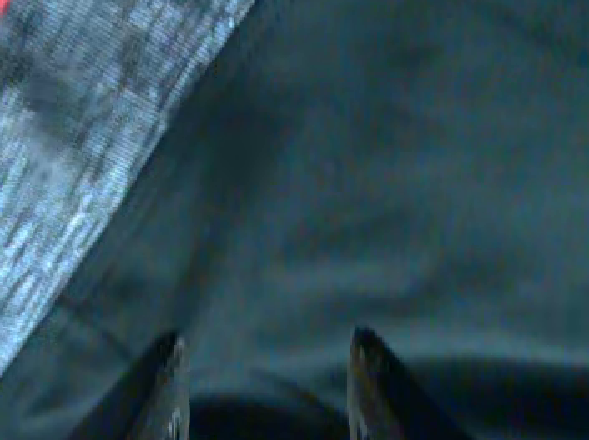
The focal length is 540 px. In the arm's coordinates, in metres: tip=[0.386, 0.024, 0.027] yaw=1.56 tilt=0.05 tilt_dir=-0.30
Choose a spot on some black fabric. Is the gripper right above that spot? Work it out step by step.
Black fabric: pixel (476, 165)
Spot straight below the gripper: (271, 241)
Offset right in the picture ≈ 0.045 m
Offset up in the picture ≈ 0.018 m
Picture right, in the arm's axes = (cos(yaw), sin(yaw)) = (cos(1.56), sin(1.56)) = (0.011, 1.000)
Picture up, in the arm's axes = (-sin(yaw), cos(yaw)) = (-1.000, 0.011)
Move = offset right * picture right + offset up * picture up = 0.045 * (0.011, 1.000) + 0.018 * (-1.000, 0.011) = (-0.018, 0.045) m
Goal = tip + move = (0.386, 0.024) + (-0.018, 0.045) = (0.368, 0.069) m
Distance to move = sqrt((-0.018)^2 + 0.045^2) = 0.048 m
Lined up (within 0.02 m)? 0.048 >= 0.02, so no
